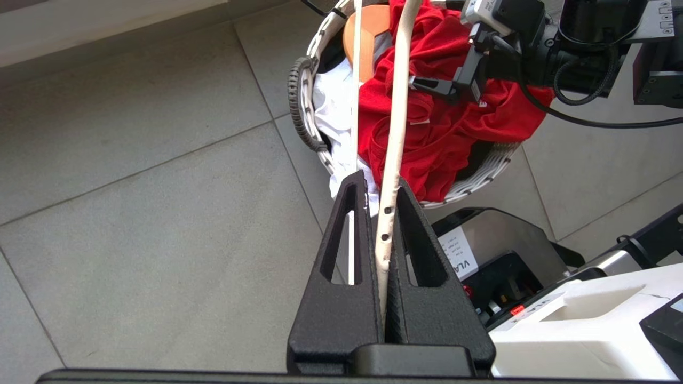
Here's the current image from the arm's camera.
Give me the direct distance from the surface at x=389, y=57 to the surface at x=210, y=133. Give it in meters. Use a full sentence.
Between the surface at x=389, y=57 and the surface at x=210, y=133, the distance is 0.472 m.
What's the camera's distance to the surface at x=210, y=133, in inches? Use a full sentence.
The surface at x=210, y=133 is at a depth of 30.8 in.
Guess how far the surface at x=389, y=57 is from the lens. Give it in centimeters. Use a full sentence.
The surface at x=389, y=57 sits 48.3 cm from the camera.
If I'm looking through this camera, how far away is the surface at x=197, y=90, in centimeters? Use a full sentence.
The camera sees the surface at x=197, y=90 at a depth of 77.2 cm.
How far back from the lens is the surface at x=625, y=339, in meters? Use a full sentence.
The distance from the camera to the surface at x=625, y=339 is 0.258 m.
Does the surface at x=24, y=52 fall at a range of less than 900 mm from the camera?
yes
